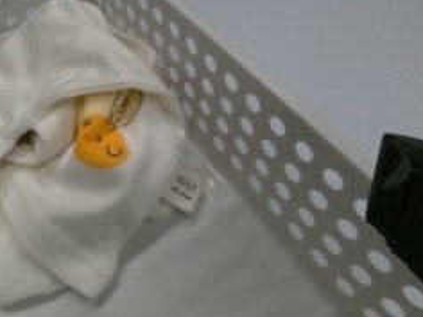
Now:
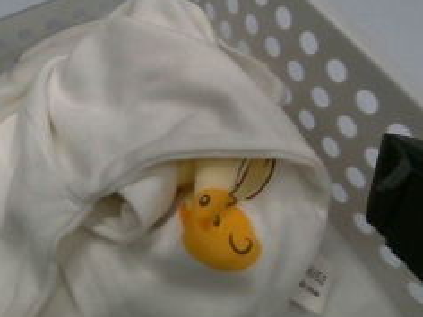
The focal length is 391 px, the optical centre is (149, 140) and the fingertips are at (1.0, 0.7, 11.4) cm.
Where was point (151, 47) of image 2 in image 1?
[55, 32]
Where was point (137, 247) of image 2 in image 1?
[48, 169]
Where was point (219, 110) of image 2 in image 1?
[100, 65]
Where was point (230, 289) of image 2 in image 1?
[110, 184]
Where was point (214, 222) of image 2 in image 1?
[96, 138]
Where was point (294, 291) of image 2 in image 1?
[165, 190]
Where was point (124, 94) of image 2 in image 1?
[39, 68]
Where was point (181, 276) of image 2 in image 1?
[76, 180]
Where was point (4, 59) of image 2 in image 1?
out of view
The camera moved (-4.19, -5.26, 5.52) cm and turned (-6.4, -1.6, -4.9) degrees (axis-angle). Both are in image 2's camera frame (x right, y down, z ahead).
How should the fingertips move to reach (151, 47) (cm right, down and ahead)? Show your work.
In image 1: (55, 32)
Lens distortion: small
Without the rotation = (55, 32) rotated by (6.4, 1.6, 4.9) degrees = (75, -23)
Disparity in x = 75 − 151 = -76 px
Pixels from centre = 75 − 149 = -74 px
Depth = (focal length × move right − pixels from centre × move ahead) / disparity = (391 × (-4.19) − (-74) × 5.52) / (-76) = (-1638.29 − (-408.48)) / (-76) = -1229.81 / (-76) = 16.2 cm
Right of the camera = (x − centre x) × depth / focal length = (151 − 149) × 16.2 / 391 = 0.1 cm
Down from the camera = (y − centre y) × depth / focal length = (47 − 140) × 16.2 / 391 = -3.9 cm
Offset = (right, down, depth) − fingertips = (0.1, -3.9, 16.2) − (1.0, 0.7, 11.4) = (-0.9, -4.6, 4.8) cm
Between the fingers? no
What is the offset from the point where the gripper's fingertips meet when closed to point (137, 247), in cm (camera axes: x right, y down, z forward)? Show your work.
In image 1: (48, 169)
Lens distortion: small
Without the rotation = (48, 169) rotated by (6.4, 1.6, 4.9) degrees = (59, 117)
Disparity in y = 117 − 247 = -130 px
Pixels from centre = 117 − 140 = -23 px
Depth = (focal length × move down − pixels from centre × move ahead) / disparity = (391 × (-5.26) − (-23) × 5.52) / (-130) = (-2056.66 − (-126.96)) / (-130) = -1929.7 / (-130) = 14.8 cm
Right of the camera = (x − centre x) × depth / focal length = (137 − 149) × 14.8 / 391 = -0.5 cm
Down from the camera = (y − centre y) × depth / focal length = (247 − 140) × 14.8 / 391 = 4.1 cm
Offset = (right, down, depth) − fingertips = (-0.5, 4.1, 14.8) − (1.0, 0.7, 11.4) = (-1.5, 3.4, 3.4) cm
Between the fingers? no
